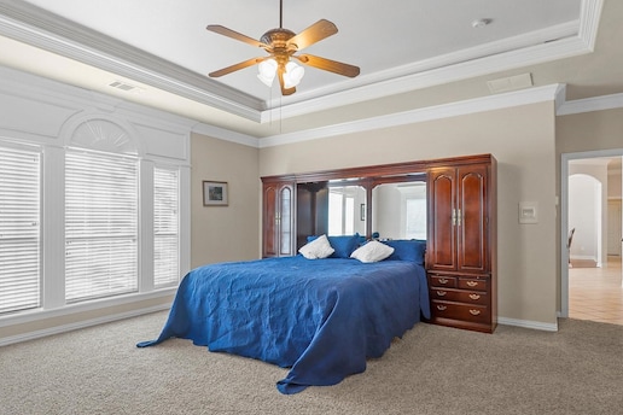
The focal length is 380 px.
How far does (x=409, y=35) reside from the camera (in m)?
3.47

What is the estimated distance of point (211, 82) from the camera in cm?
466

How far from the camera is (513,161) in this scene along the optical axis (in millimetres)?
4325

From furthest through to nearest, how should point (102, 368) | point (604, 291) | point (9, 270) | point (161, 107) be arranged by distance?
point (604, 291) > point (161, 107) > point (9, 270) > point (102, 368)

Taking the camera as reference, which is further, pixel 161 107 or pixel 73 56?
pixel 161 107

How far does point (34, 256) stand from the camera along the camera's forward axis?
3.90 metres

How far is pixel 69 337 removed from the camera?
12.8 ft

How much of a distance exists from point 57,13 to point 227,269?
102 inches

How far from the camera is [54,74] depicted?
3.83m

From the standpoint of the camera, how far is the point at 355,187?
5.29 m

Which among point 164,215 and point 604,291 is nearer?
point 164,215

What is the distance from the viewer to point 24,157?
3865 millimetres

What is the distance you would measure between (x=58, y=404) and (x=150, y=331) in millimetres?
1695

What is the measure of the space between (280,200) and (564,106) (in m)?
3.87

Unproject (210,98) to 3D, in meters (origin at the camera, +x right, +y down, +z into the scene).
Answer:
(-1.24, -1.34, 4.73)

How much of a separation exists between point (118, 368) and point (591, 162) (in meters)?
11.2

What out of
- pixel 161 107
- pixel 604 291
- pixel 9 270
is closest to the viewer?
pixel 9 270

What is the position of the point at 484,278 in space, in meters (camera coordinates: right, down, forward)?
(1.85, 0.76, 4.02)

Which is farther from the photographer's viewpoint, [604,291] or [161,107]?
[604,291]

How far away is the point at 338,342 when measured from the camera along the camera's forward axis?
2808 millimetres

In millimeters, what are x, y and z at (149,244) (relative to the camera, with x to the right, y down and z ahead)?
(-2117, 484, 4964)

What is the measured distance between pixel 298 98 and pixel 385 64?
4.49 feet

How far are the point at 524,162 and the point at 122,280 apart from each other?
4.96m
